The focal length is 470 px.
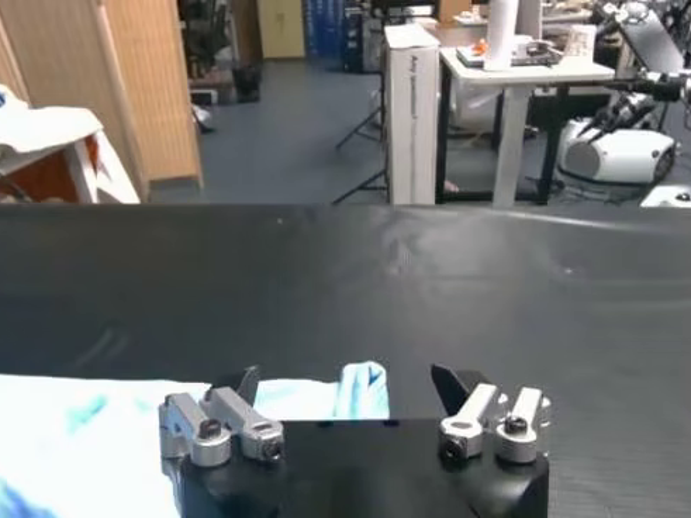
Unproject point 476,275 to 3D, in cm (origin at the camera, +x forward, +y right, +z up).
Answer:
(40.7, 11.3, -1.4)

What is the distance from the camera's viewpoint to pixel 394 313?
1.201 ft

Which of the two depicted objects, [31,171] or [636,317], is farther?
[31,171]

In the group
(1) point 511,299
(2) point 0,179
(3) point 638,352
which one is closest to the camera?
(3) point 638,352

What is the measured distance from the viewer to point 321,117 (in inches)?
158.69

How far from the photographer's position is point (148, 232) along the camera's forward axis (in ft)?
1.641

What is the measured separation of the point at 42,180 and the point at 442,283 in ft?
3.828

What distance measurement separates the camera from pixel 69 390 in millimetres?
283

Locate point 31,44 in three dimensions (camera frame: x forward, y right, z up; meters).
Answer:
(1.977, -1.383, 0.945)

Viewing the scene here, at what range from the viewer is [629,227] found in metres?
0.471

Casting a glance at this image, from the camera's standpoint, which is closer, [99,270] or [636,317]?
[636,317]

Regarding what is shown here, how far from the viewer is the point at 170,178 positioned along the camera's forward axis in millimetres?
2617

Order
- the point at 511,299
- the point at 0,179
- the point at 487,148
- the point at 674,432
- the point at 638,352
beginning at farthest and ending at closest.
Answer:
the point at 487,148 > the point at 0,179 > the point at 511,299 > the point at 638,352 > the point at 674,432

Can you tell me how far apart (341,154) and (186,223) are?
277.4cm

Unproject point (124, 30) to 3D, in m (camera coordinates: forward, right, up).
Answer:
(2.030, -0.989, 1.021)

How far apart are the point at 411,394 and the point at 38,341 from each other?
0.289 metres

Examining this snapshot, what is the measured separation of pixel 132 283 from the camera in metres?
0.416

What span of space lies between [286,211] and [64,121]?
0.828 m

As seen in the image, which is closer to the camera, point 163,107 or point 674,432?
point 674,432

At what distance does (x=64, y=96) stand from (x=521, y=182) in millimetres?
2283

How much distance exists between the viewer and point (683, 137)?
292.5 cm

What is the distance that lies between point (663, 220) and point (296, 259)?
373 mm

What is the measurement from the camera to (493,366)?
1.030ft
